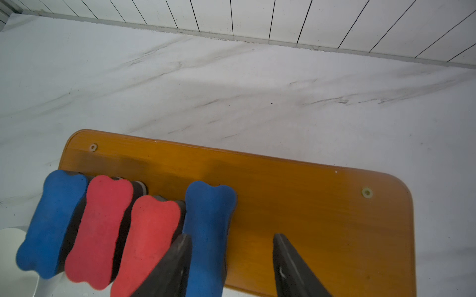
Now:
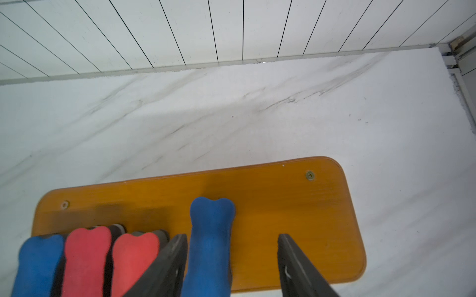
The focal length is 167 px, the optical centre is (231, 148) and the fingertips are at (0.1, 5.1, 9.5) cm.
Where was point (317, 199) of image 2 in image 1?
[370, 222]
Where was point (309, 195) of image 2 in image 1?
[361, 215]
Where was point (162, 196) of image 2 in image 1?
[189, 167]
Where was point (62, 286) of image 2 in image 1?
[78, 227]
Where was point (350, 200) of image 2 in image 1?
[412, 236]
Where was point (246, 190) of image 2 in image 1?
[283, 187]
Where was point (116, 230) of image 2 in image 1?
[139, 188]
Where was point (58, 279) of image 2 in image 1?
[76, 219]
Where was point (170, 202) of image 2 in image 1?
[196, 175]
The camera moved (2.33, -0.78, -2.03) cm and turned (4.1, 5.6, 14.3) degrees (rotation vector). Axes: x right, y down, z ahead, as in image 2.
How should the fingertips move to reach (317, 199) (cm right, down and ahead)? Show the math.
In image 1: (370, 222)
Lens distortion: small
Corrected for the turn = (370, 222) rotated by (-4.1, -5.6, -14.3) degrees = (362, 197)
Parallax in x = 362 - 317 = 45 px
Pixels from centre = 362 - 231 = 131 px
Depth = (focal length * move right - pixels from centre * move ahead) / parallax = (167 * 2.33 - 131 * (-2.03)) / 45 = (389.11 - (-265.93)) / 45 = 655.04 / 45 = 14.6 cm
Right of the camera ≈ 7.6 cm
Down from the camera ≈ 4.2 cm
From the fingertips = (right, down, depth) - fingertips = (7.6, 4.2, 14.6) - (0.1, 5.1, 9.5) = (7.5, -0.9, 5.1) cm
Would the fingertips close on that exact spot? no
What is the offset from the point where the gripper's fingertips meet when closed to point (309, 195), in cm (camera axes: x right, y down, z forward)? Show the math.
In image 1: (361, 215)
Lens distortion: small
Corrected for the turn = (361, 215) rotated by (-4.1, -5.6, -14.3) degrees = (352, 193)
Parallax in x = 352 - 309 = 43 px
Pixels from centre = 352 - 231 = 121 px
Depth = (focal length * move right - pixels from centre * move ahead) / parallax = (167 * 2.33 - 121 * (-2.03)) / 43 = (389.11 - (-245.63)) / 43 = 634.74 / 43 = 14.8 cm
Right of the camera ≈ 6.9 cm
Down from the camera ≈ 3.9 cm
From the fingertips = (right, down, depth) - fingertips = (6.9, 3.9, 14.8) - (0.1, 5.1, 9.5) = (6.8, -1.2, 5.3) cm
Would the fingertips close on that exact spot? no
